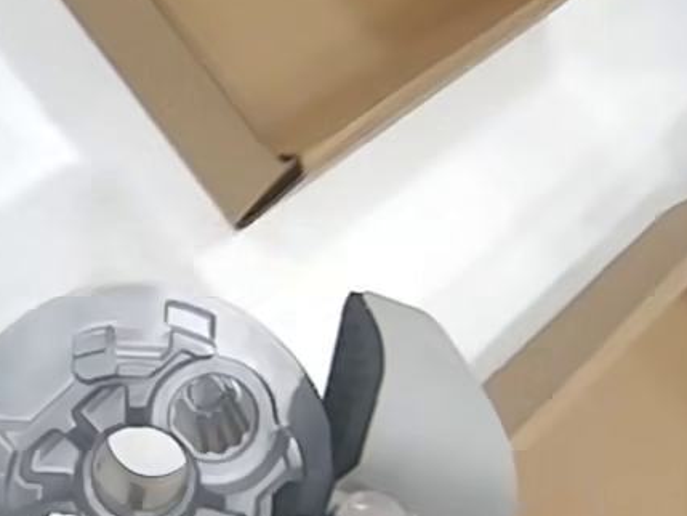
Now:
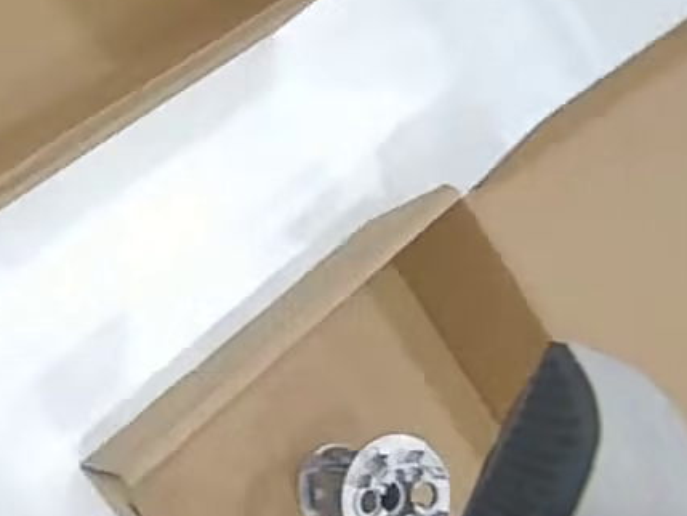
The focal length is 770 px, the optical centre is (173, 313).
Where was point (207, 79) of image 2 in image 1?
[480, 67]
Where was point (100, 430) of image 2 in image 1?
hidden
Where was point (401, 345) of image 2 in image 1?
out of view
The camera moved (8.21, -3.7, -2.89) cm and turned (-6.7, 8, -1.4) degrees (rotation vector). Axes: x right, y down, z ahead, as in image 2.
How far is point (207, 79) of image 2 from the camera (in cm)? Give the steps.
In image 1: (480, 67)
Lens distortion: too large to triangulate
Depth by eye ~ 38.7 cm
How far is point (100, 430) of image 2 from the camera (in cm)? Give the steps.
In image 1: hidden, so can't triangulate
Depth by eye ~ 35.9 cm
